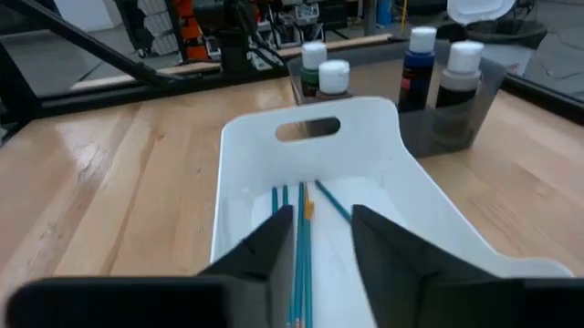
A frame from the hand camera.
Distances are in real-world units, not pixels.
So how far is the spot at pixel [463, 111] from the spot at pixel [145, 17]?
Close to 2586 millimetres.
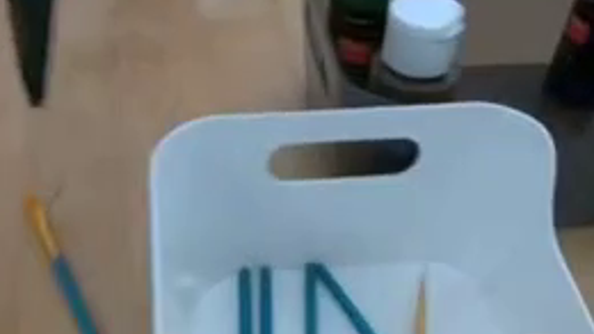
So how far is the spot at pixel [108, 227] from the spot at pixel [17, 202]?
Close to 46 millimetres.
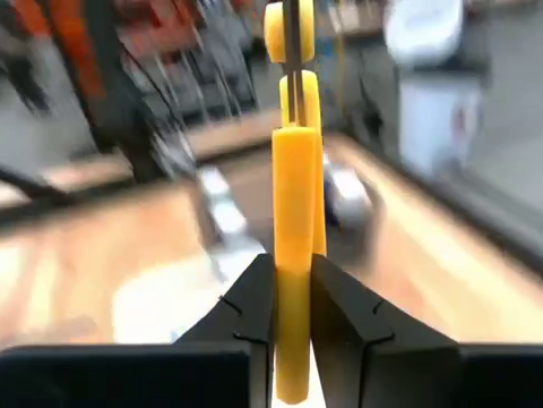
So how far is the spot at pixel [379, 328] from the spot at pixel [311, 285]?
Close to 31 millimetres.
